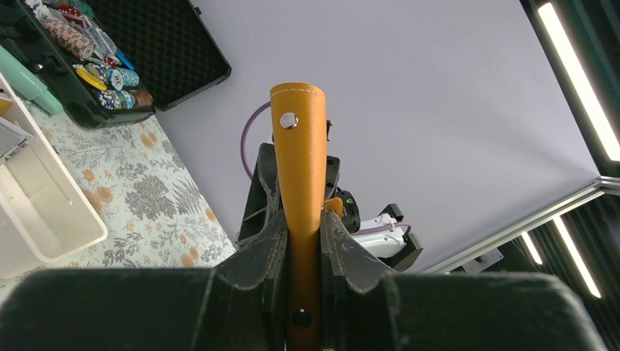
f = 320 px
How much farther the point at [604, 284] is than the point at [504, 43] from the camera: 2380 millimetres.
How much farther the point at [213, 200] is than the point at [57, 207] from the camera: 486 millimetres.
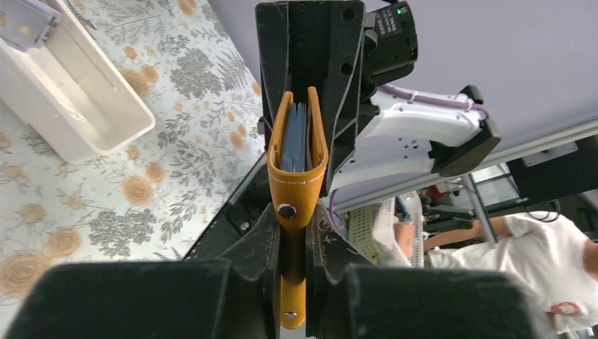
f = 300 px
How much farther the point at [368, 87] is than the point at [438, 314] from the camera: 287 millimetres.
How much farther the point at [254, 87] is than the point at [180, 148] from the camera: 293 millimetres.
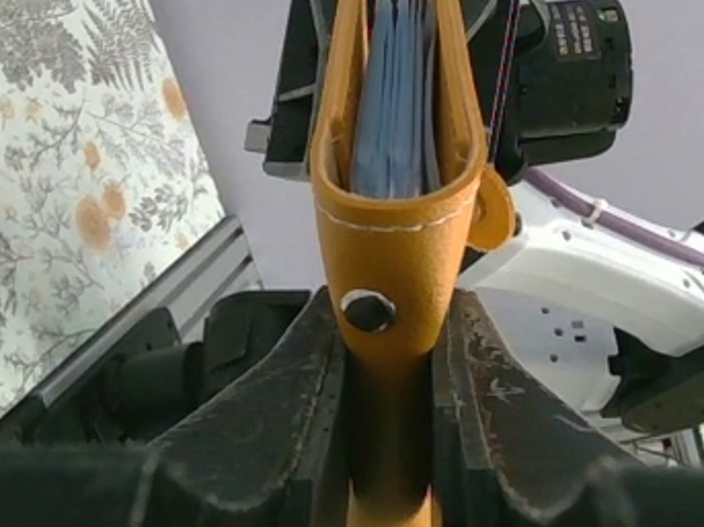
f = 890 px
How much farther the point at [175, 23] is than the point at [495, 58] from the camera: 571 millimetres.
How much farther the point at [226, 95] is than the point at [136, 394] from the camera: 281 millimetres.
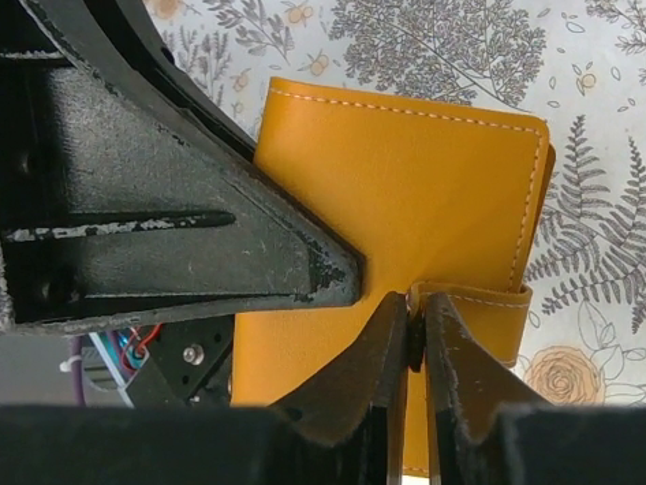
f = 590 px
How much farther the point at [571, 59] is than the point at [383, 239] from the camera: 148 millimetres.
